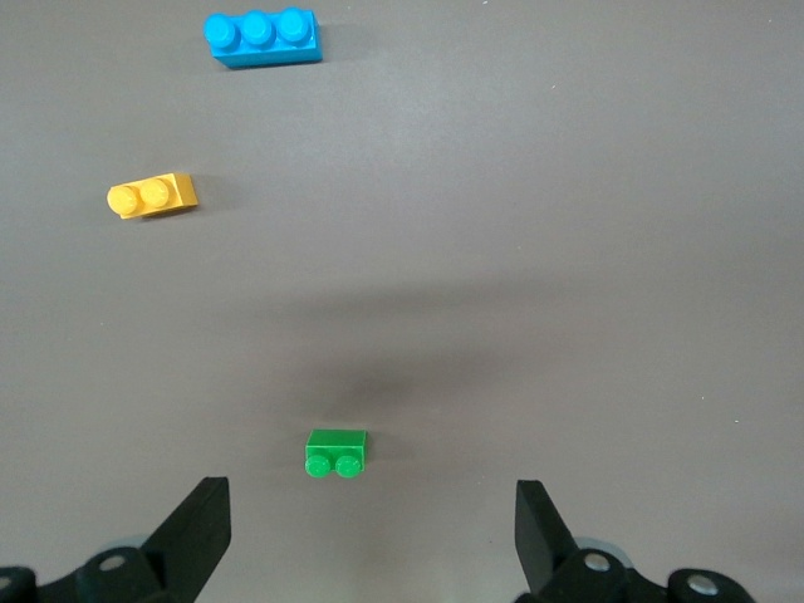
- Next, the distance between the yellow block located at (163, 194) and the blue brick located at (258, 38).
- Approximately 16.4 cm
- Could you estimate how far the yellow block located at (163, 194) is from the camera?
- Approximately 45.2 cm
- Is the breadth of the green brick located at (333, 449) smaller than 9 cm?
- Yes
- I'm about to grab the yellow block located at (163, 194). How wide is it?
- Approximately 3.2 cm
